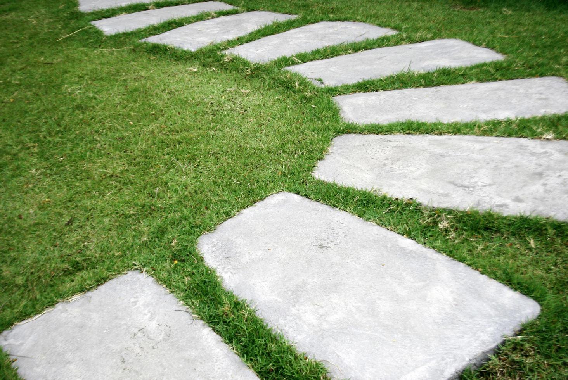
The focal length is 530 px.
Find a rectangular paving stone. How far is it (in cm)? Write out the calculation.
Pixel: (394, 61)
Edge pixels: (288, 69), (498, 52)
Size in the image = √((498 − 288)² + (69 − 52)²) = 211 px
Physical size ≈ 82.0 cm
Distance from the camera = focal length × physical size ÷ size in the image = 530 × 82.0 ÷ 211 = 206.0 cm
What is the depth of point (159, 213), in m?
1.443
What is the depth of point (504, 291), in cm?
117.6
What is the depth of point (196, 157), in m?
1.646
